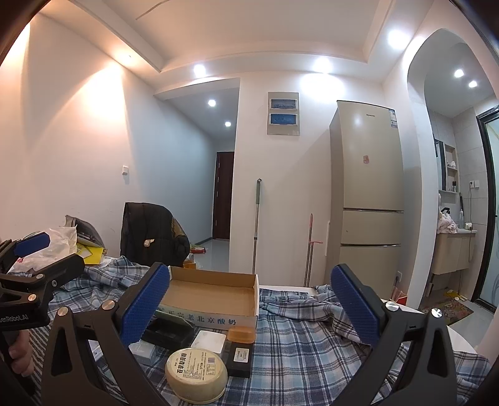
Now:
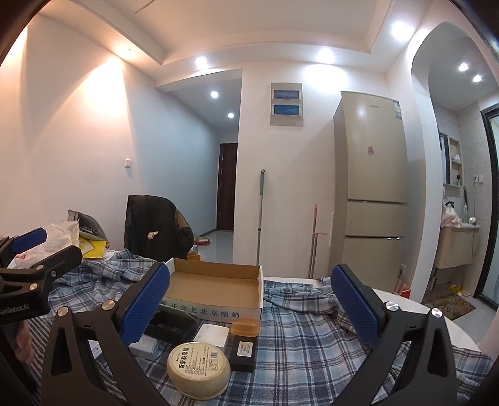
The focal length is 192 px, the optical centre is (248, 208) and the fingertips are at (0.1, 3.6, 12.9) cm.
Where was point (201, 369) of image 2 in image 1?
[199, 374]
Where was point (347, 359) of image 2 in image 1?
[342, 365]
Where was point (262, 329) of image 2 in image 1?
[258, 335]
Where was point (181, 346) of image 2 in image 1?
[178, 352]
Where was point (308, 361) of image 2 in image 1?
[304, 367]
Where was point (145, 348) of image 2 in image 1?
[143, 353]
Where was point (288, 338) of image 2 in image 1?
[284, 344]
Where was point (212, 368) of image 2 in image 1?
[210, 373]
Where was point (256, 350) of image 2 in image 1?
[252, 356]
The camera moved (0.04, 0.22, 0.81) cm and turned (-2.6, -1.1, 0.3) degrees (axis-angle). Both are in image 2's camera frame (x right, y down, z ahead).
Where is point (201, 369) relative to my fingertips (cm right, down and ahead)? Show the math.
In image 1: (199, 374)
Lens distortion: too large to triangulate
Depth: about 14.1 cm
Right of the camera: about -4.9 cm
Down from the camera: about 16.6 cm
Offset = (right, down, depth) - fingertips = (-4.9, 16.6, 14.1) - (0.1, 3.6, 12.9) = (-5.0, 13.0, 1.2) cm
Would closing now pinch that exact spot? no
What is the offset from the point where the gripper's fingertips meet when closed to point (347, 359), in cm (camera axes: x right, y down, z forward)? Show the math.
In image 1: (342, 365)
Lens distortion: too large to triangulate
Depth: about 18.0 cm
Right of the camera: about 14.0 cm
Down from the camera: about 21.4 cm
Offset = (right, down, depth) - fingertips = (14.0, 21.4, 18.0) - (0.1, 3.6, 12.9) = (13.9, 17.8, 5.1) cm
Would closing now pinch that exact spot? no
